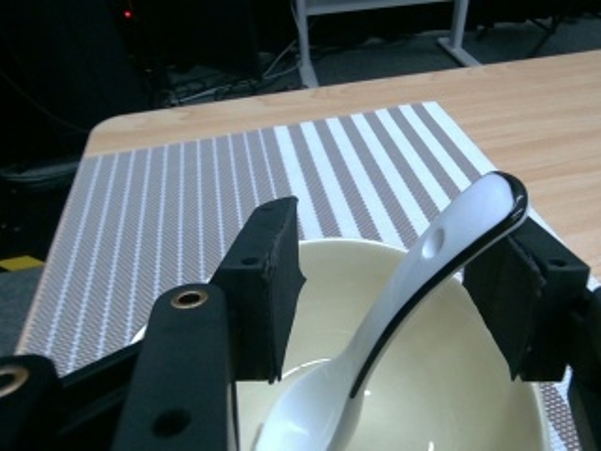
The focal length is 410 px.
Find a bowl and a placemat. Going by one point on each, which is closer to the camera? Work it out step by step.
Bowl: pixel (446, 403), depth ≈ 16.0 cm
Placemat: pixel (374, 168), depth ≈ 30.7 cm
Compare the depths: 16.0 < 30.7
Closer: bowl
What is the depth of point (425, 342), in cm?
16.5
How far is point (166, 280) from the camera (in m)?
0.234
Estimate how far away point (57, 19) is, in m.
1.178
